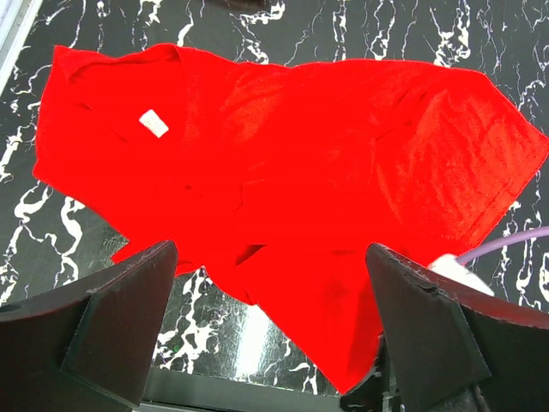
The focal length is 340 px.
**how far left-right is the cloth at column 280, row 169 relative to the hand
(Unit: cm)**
Something like 0.6 cm to the right.

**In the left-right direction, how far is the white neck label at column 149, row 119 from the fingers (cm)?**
Should be 12.9 cm to the left.

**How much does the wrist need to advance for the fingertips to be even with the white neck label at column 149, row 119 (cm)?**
Roughly 20.8 cm.

